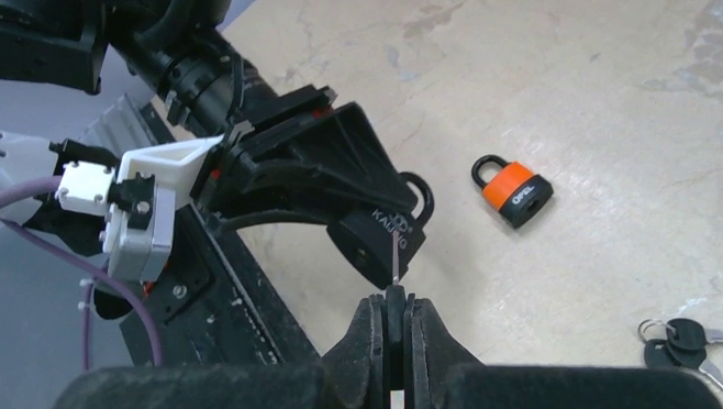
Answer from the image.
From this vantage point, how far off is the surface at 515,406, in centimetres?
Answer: roughly 3.1 cm
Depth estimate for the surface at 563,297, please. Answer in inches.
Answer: roughly 13.8 in
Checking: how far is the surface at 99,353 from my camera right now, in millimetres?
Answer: roughly 531 mm
